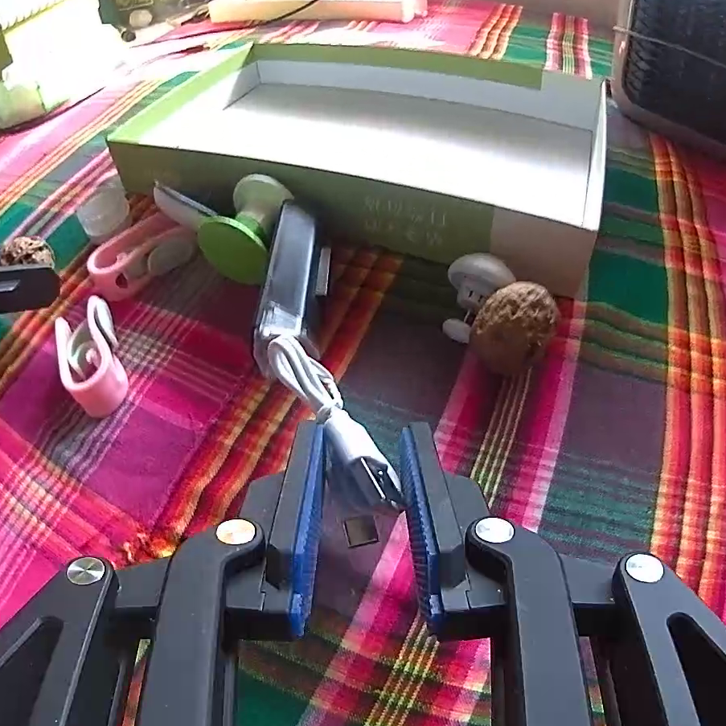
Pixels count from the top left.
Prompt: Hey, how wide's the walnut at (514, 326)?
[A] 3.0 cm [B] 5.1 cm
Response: A

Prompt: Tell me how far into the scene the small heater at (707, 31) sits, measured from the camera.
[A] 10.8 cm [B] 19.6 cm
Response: B

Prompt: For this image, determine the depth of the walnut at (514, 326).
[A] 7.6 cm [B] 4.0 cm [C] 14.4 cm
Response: C

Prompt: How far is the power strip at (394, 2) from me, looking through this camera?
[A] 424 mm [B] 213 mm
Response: A

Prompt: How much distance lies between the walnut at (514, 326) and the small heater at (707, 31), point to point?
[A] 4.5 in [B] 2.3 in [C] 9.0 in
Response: C

